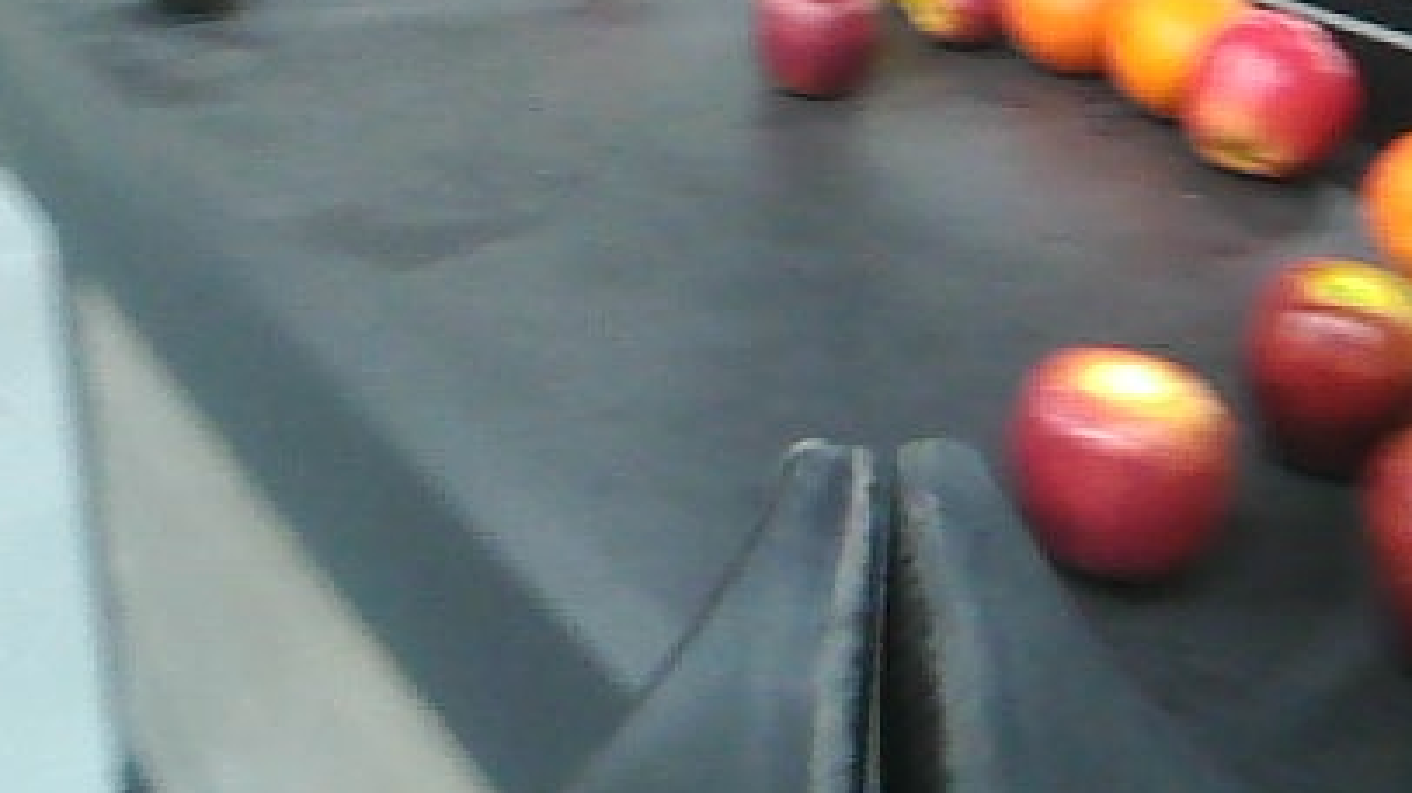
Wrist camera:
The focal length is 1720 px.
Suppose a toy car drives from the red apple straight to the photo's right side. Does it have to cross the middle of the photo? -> no
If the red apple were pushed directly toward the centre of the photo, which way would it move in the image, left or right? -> left
